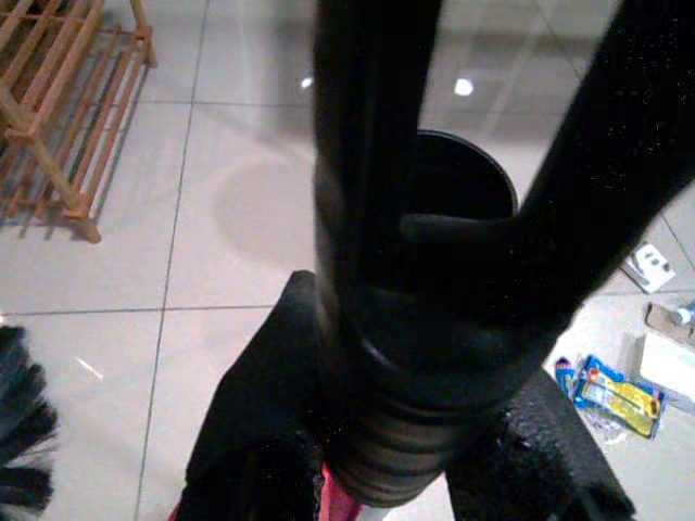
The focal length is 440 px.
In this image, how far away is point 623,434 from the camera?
29.50 inches

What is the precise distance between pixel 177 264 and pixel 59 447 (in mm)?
340

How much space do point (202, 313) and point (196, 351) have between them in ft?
0.23

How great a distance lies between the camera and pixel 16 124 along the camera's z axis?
0.59 m

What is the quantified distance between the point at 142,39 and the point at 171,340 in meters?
0.74

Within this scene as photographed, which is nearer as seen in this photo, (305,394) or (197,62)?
(305,394)

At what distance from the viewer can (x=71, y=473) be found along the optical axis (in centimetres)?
62.9

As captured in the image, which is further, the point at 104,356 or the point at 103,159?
the point at 103,159

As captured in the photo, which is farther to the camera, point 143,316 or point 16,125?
point 143,316

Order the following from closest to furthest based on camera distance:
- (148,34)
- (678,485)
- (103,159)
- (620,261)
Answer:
(620,261), (678,485), (103,159), (148,34)

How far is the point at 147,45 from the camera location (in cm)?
103.4

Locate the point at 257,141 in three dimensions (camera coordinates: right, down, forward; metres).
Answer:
(-0.204, -0.269, 1.000)

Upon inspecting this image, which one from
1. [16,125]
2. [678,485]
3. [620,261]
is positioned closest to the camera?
[620,261]

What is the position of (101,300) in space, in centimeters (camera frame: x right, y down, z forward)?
(-43.6, 7.5, 76.8)

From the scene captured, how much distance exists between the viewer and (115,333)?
74.2cm

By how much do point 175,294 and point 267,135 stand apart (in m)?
0.44

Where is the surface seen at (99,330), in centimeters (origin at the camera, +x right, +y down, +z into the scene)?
(-42.4, 12.5, 74.2)

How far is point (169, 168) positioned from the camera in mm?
929

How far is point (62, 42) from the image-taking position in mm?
715

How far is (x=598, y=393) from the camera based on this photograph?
0.77 metres

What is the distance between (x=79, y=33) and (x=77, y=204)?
299mm

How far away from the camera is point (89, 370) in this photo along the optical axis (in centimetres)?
70.5

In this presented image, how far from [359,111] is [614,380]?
91.8 centimetres
